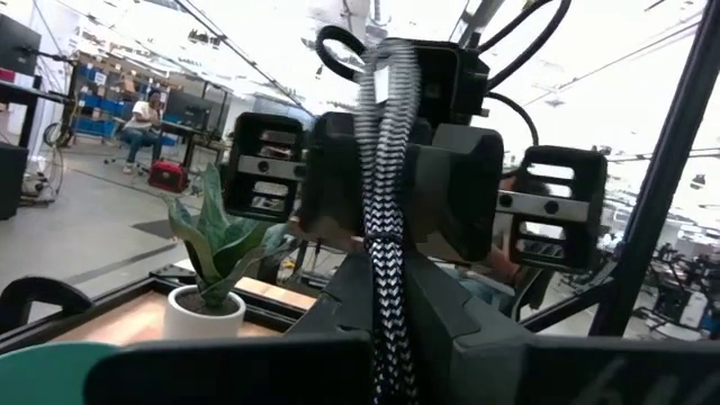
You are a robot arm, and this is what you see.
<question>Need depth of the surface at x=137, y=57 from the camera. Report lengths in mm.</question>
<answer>Looks like 4862 millimetres.</answer>
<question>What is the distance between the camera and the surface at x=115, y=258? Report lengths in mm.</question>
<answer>Somewhere near 2585 millimetres.</answer>
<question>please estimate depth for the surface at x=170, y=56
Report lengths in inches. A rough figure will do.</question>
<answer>I'd say 193 inches.</answer>
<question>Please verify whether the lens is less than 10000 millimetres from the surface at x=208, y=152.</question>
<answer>Yes</answer>
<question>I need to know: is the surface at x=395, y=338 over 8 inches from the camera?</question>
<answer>No</answer>
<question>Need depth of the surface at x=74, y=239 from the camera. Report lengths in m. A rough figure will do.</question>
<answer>That's 2.68 metres.</answer>
